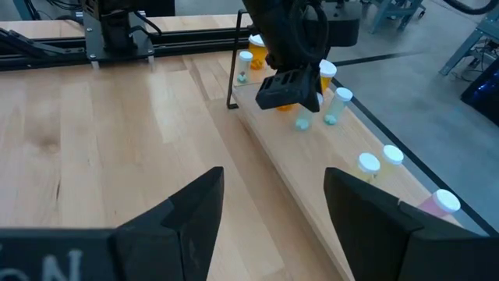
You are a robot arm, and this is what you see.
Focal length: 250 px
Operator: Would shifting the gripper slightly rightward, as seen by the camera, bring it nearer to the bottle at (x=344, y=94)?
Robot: Yes.
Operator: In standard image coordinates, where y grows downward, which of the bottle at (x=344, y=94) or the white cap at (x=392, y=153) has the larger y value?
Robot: The white cap.
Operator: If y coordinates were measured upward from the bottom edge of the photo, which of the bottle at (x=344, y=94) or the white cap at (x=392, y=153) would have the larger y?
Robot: The bottle.
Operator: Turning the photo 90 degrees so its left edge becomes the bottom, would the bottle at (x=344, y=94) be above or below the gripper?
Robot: Above.
